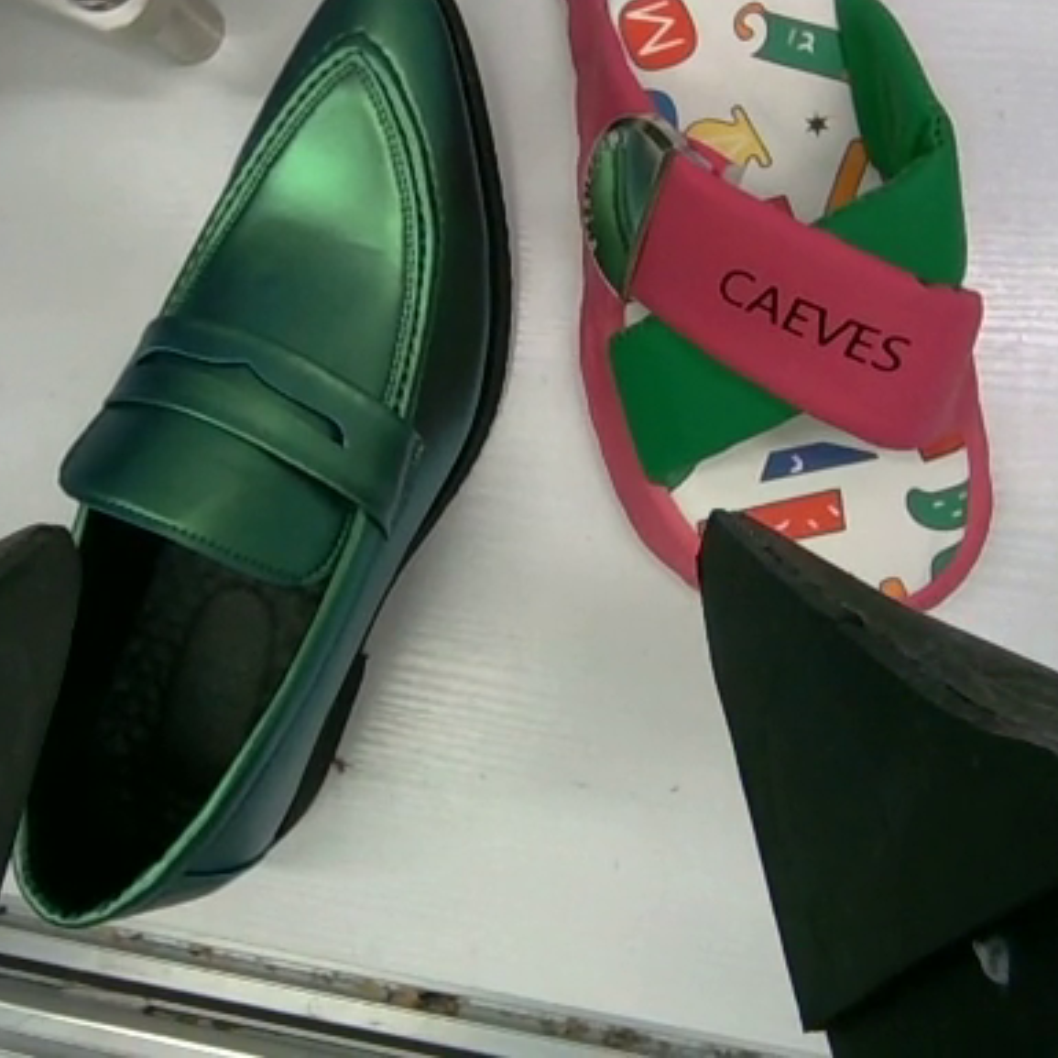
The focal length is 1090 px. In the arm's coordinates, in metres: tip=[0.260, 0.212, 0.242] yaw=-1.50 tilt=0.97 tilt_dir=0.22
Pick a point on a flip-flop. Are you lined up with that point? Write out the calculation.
Flip-flop: pixel (781, 317)
Where the gripper would land if lowered straight down: (556, 514)
Gap right in the picture ~ 0.065 m
Gap up in the picture ~ 0.049 m
Picture right, in the arm's axes = (cos(yaw), sin(yaw)) = (cos(-1.50), sin(-1.50)) = (0.071, -0.997)
Picture up, in the arm's axes = (-sin(yaw), cos(yaw)) = (0.997, 0.071)
Move = gap right * picture right + gap up * picture up = 0.065 * (0.071, -0.997) + 0.049 * (0.997, 0.071) = (0.053, -0.061) m
Target = tip + move = (0.260, 0.212) + (0.053, -0.061) = (0.313, 0.151) m
Length of the move = sqrt(0.053**2 + (-0.061)**2) = 0.081 m
Lined up (within 0.02 m)? 0.081 >= 0.02, so no
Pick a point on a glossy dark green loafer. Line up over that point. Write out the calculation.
Glossy dark green loafer: pixel (287, 438)
Where the gripper would land if lowered straight down: (556, 514)
Gap right in the picture ~ -0.066 m
Gap up in the picture ~ 0.023 m
Picture right, in the arm's axes = (cos(yaw), sin(yaw)) = (cos(-1.50), sin(-1.50)) = (0.071, -0.997)
Picture up, in the arm's axes = (-sin(yaw), cos(yaw)) = (0.997, 0.071)
Move = gap right * picture right + gap up * picture up = -0.066 * (0.071, -0.997) + 0.023 * (0.997, 0.071) = (0.018, 0.067) m
Target = tip + move = (0.260, 0.212) + (0.018, 0.067) = (0.278, 0.279) m
Length of the move = sqrt(0.018**2 + 0.067**2) = 0.069 m
Lined up to begin with (within 0.02 m)? 0.069 >= 0.02, so no
